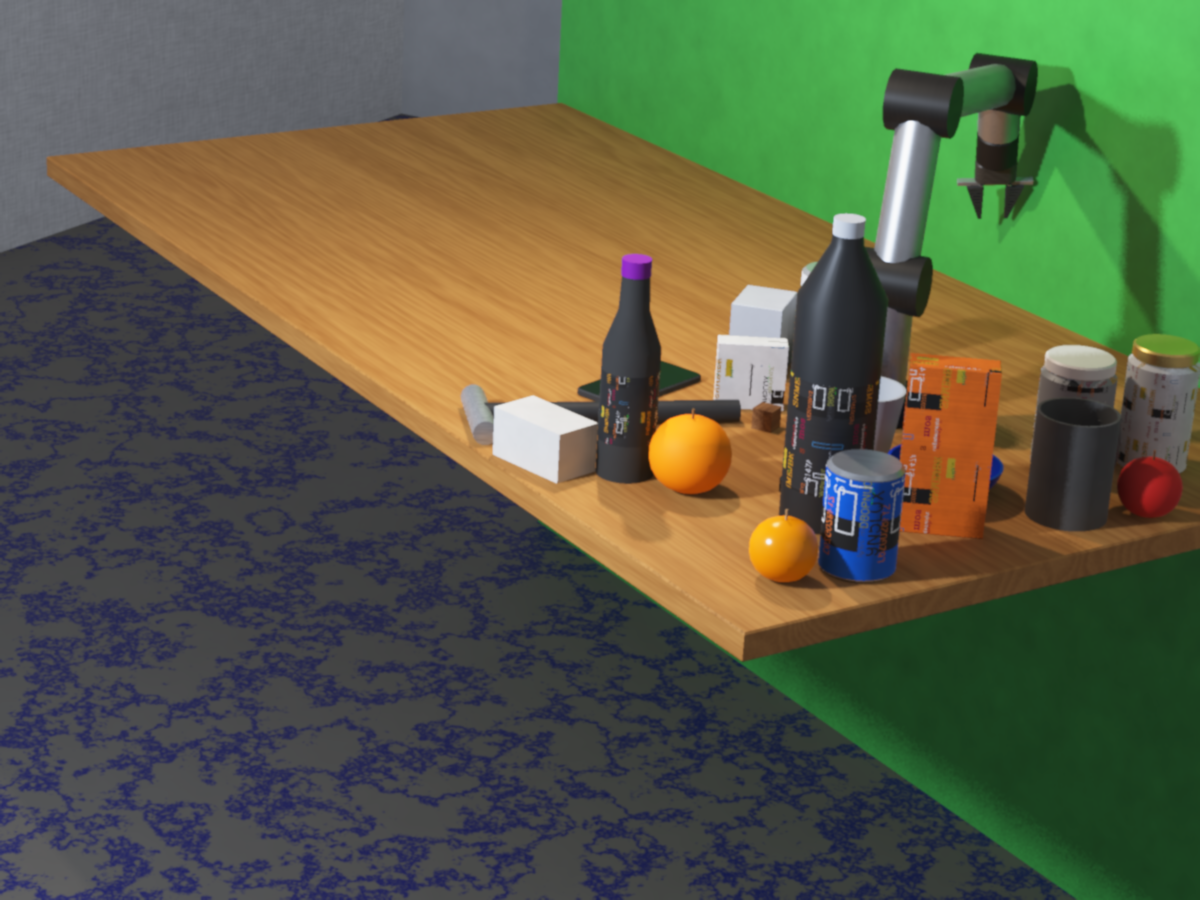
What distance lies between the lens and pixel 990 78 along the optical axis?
113.99 inches

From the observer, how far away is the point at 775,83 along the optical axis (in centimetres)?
354.9

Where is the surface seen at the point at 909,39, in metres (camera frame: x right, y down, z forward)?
(0.401, -0.532, 3.288)

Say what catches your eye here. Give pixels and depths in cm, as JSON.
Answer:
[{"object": "jar", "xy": [1159, 399], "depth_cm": 263.8}, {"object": "block", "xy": [545, 439], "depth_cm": 257.8}]

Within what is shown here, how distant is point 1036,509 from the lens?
2.54 metres

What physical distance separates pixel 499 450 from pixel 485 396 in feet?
0.41

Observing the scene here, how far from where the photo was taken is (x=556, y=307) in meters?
3.10

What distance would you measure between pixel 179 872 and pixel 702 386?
3.158ft

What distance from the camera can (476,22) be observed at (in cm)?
662.1

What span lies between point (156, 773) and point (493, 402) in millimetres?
968

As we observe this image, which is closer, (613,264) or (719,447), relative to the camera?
(719,447)

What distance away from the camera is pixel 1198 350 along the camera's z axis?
8.672 ft

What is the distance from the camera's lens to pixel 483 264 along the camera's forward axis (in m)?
3.24

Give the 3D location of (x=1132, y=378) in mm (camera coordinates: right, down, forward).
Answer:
(557, -75, 2653)

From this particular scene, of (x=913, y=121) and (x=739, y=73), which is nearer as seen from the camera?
(x=913, y=121)

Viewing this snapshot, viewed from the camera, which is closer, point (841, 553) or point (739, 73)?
point (841, 553)

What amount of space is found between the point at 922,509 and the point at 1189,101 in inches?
27.35

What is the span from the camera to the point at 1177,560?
302.2 centimetres
